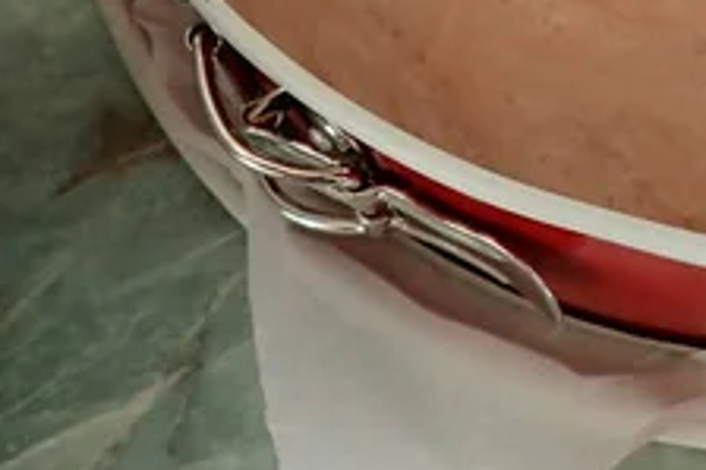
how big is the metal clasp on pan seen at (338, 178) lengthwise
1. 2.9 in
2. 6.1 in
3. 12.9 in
1.
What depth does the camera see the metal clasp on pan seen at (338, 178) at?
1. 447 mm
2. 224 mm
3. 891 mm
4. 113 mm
1.
